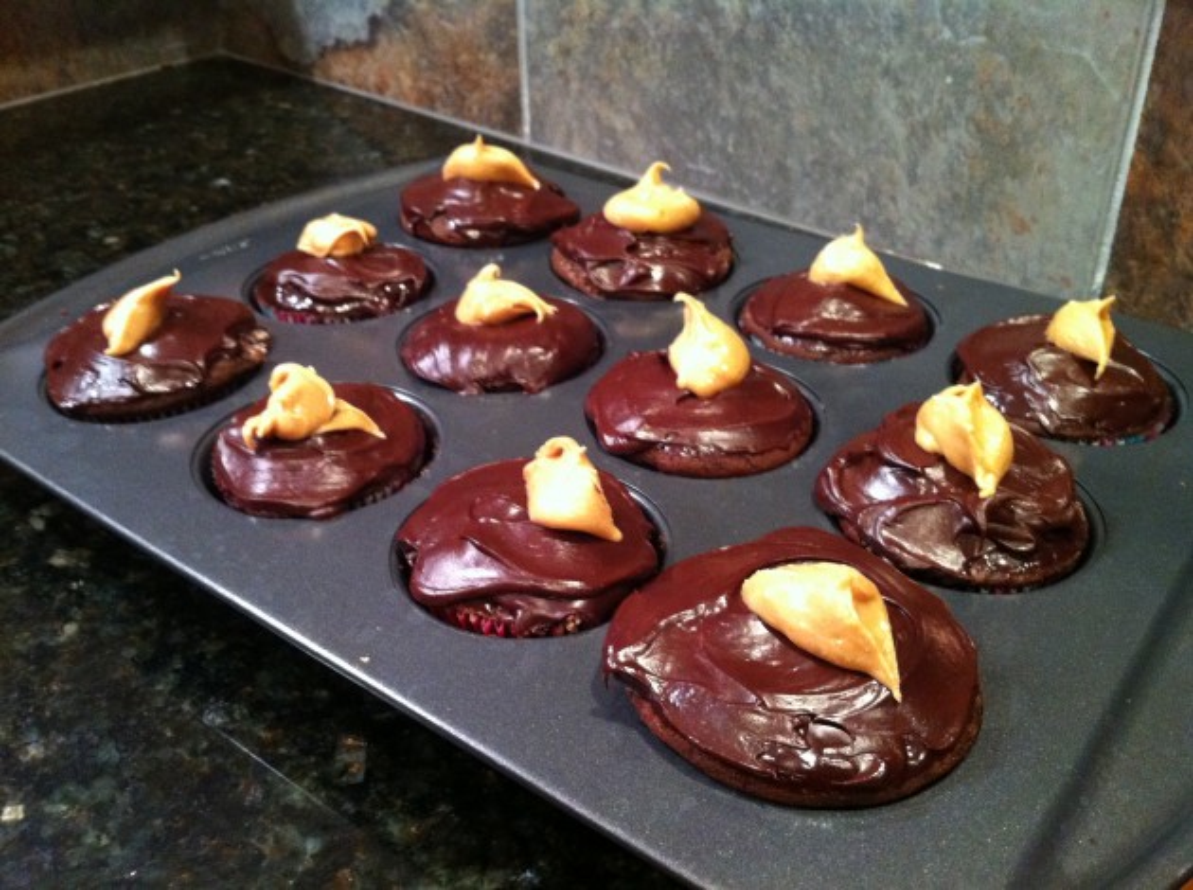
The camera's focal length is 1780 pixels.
Q: depth from camera for the piped peanut butter swirl at (828, 616)
A: 0.373m
Q: Can you tell how far the surface at (1053, 640) is from the camera?
A: 0.407m
Q: Estimate depth: the cupcake at (798, 673).
A: 0.378m
Q: Work out how far the cupcake at (798, 673) is from the piped peanut butter swirl at (828, 616).
A: 0.015m
Q: Tell me the distance between the camera and the surface at (572, 531).
A: 0.423m
Q: How far away does the surface at (213, 527) sit from the point where this was shot?
A: 0.445m
